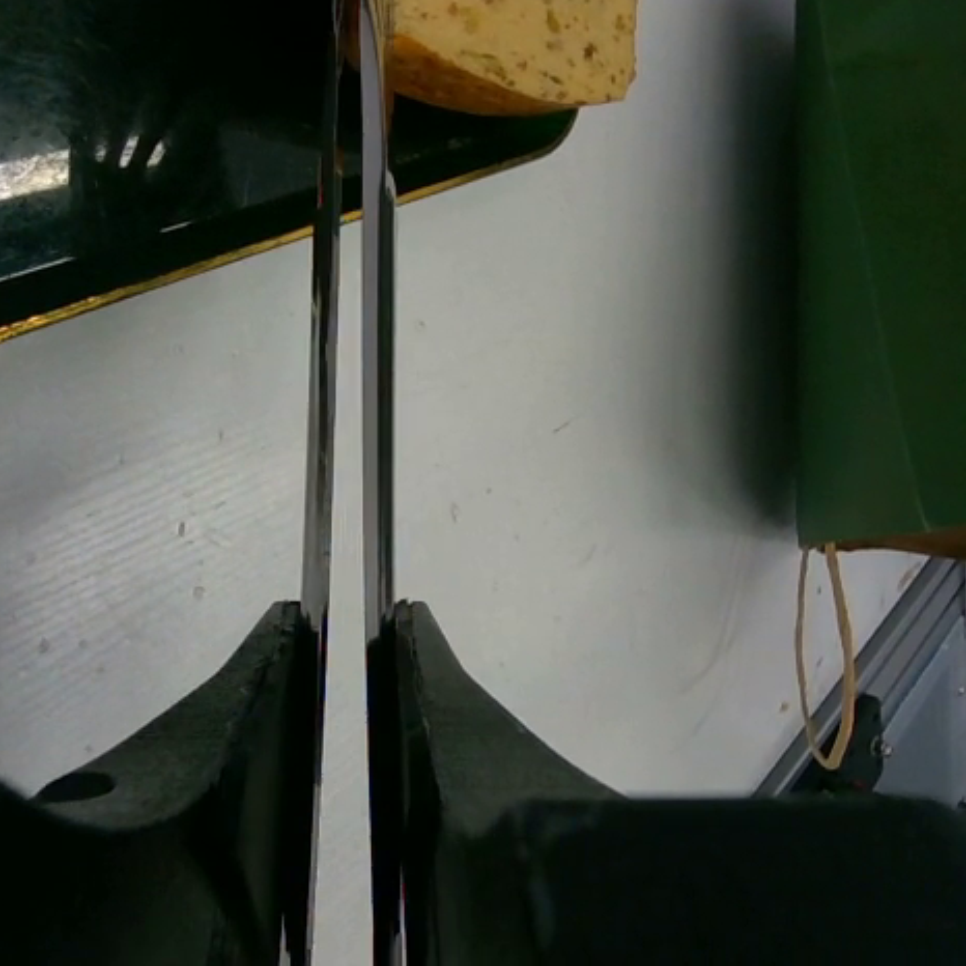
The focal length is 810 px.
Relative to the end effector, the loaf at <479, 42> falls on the right.
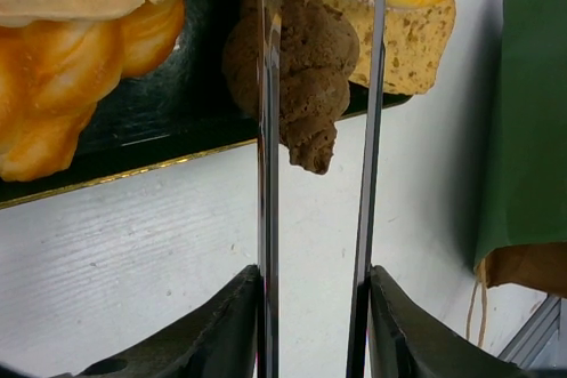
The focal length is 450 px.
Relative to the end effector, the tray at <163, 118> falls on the left.
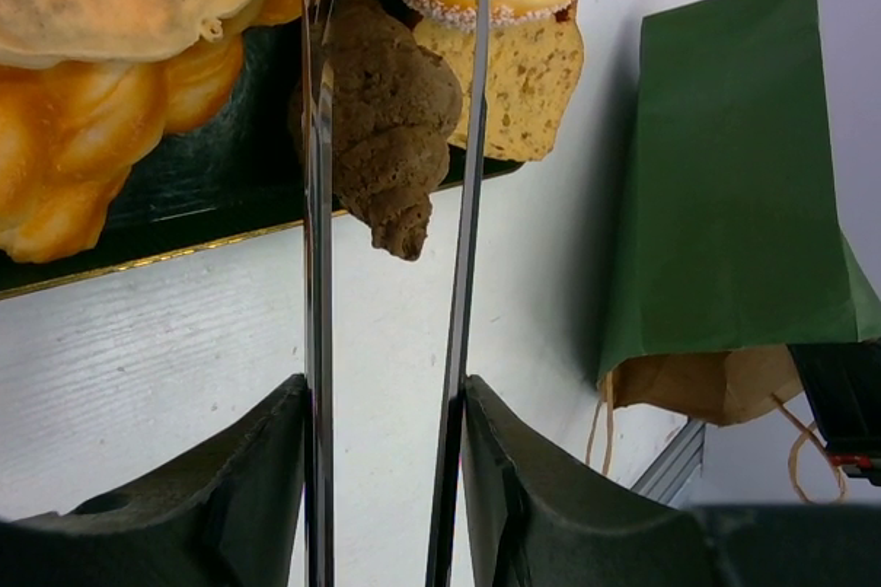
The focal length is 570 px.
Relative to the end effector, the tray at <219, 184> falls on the left.
